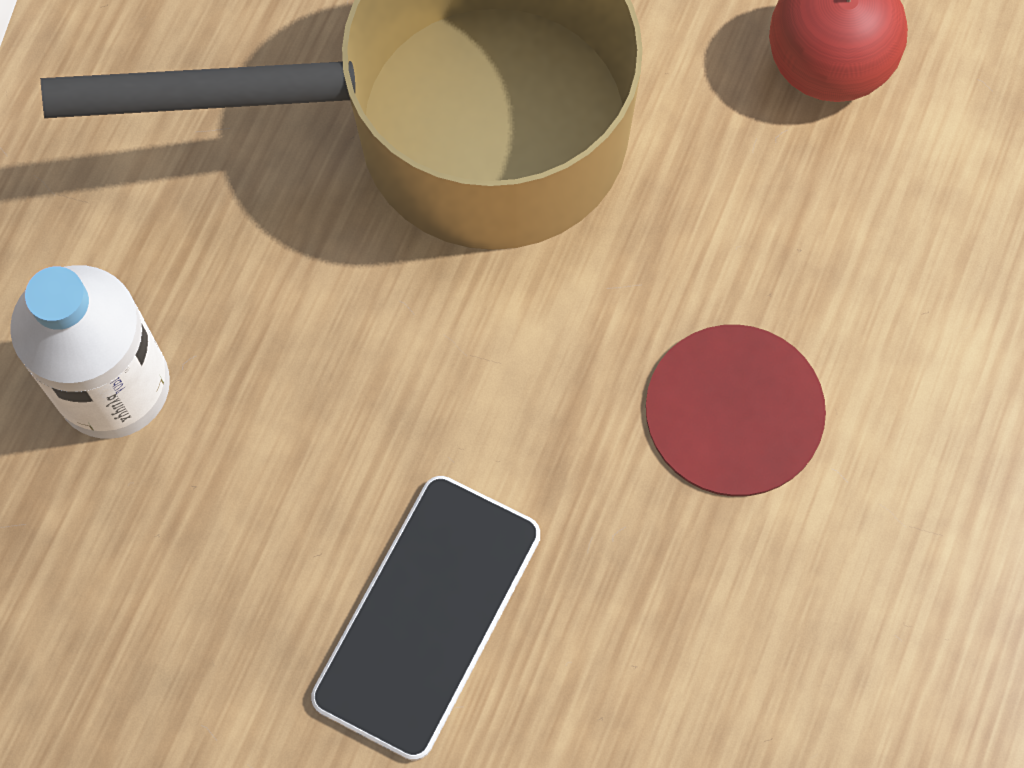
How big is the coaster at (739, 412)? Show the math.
Physical span: about 10.3 cm
Opposite edges: (655, 370), (815, 450)
Span in pixels = sqrt((815 - 655)^2 + (450 - 370)^2) = 179 px
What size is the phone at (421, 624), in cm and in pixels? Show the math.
Physical span: about 15.0 cm
Opposite edges: (363, 736), (487, 497)
Span in pixels = sqrt((487 - 363)^2 + (736 - 497)^2) = 269 px
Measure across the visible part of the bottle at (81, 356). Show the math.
Physical span: about 6.6 cm
Opposite edges: (41, 387), (139, 313)
Span in pixels = sqrt((139 - 41)^2 + (387 - 313)^2) = 123 px
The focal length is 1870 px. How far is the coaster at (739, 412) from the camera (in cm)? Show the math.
Depth = focal length * physical span / span in pixels = 1870 * 10.3 / 179 = 107.6 cm
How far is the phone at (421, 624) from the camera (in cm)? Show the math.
Depth = focal length * physical span / span in pixels = 1870 * 15.0 / 269 = 104.3 cm
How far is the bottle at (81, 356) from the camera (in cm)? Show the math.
Depth = focal length * physical span / span in pixels = 1870 * 6.6 / 123 = 100.3 cm
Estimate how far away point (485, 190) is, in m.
1.034
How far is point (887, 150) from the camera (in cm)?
113.8
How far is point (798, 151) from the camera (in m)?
1.138
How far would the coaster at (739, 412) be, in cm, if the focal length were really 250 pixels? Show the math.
Depth = focal length * physical span / span in pixels = 250 * 10.3 / 179 = 14.4 cm
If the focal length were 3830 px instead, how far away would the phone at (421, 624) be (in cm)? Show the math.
Depth = focal length * physical span / span in pixels = 3830 * 15.0 / 269 = 213.6 cm
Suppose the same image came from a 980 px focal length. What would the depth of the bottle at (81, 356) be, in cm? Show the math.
Depth = focal length * physical span / span in pixels = 980 * 6.6 / 123 = 52.6 cm
